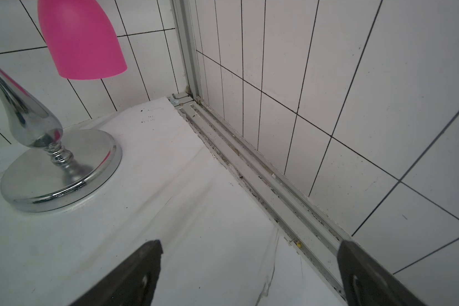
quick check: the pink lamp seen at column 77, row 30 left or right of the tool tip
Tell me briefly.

Should be left.

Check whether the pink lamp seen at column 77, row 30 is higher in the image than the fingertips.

Yes.

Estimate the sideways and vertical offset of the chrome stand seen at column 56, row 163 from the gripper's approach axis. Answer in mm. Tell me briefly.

It's 297 millimetres left and 62 millimetres down.

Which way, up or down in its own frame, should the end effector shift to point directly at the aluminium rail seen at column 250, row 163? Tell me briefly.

It's down in the gripper's frame.

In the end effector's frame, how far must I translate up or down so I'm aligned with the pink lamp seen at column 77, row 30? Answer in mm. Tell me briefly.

Shift 104 millimetres up.

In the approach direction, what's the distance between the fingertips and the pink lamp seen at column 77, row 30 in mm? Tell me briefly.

Around 202 millimetres to go.

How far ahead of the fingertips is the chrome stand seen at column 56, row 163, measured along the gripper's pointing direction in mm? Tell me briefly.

Approx. 176 millimetres.

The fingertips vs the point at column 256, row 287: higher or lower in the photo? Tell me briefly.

In the photo, the fingertips appear higher than the point at column 256, row 287.

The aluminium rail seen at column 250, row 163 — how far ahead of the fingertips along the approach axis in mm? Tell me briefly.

Estimated 237 millimetres.

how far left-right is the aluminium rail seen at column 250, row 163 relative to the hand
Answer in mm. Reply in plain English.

For the aluminium rail seen at column 250, row 163: 2 millimetres left.

